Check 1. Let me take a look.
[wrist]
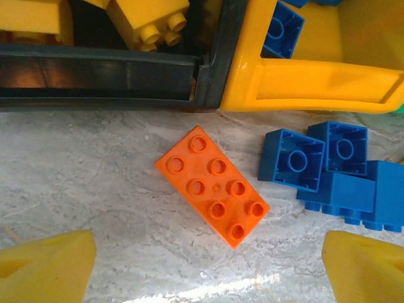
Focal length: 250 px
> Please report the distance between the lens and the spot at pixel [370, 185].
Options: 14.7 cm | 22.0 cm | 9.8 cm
14.7 cm
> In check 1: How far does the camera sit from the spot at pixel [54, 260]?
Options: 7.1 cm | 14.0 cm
7.1 cm
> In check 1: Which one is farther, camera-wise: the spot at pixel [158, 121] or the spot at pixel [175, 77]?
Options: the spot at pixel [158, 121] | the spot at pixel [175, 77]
the spot at pixel [158, 121]
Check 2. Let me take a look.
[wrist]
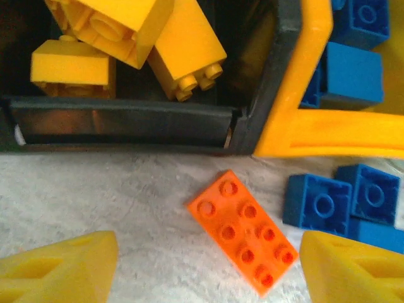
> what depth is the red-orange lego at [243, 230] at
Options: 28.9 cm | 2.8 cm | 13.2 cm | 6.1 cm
13.2 cm
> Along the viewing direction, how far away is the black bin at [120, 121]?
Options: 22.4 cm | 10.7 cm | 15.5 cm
10.7 cm
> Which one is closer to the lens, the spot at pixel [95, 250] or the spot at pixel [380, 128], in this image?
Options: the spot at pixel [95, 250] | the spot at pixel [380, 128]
the spot at pixel [95, 250]
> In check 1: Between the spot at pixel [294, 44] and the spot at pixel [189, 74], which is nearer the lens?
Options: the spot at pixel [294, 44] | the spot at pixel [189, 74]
the spot at pixel [189, 74]
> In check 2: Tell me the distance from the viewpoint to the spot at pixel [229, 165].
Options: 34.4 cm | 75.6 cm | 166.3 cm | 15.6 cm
15.6 cm
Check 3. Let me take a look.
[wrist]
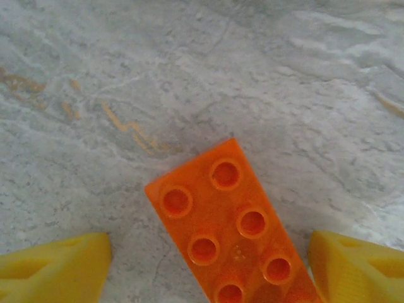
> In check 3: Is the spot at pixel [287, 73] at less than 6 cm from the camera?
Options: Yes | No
No
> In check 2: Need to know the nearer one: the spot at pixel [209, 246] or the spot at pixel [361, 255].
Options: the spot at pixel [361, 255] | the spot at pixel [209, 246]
the spot at pixel [361, 255]
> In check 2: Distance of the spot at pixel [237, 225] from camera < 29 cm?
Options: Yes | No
Yes
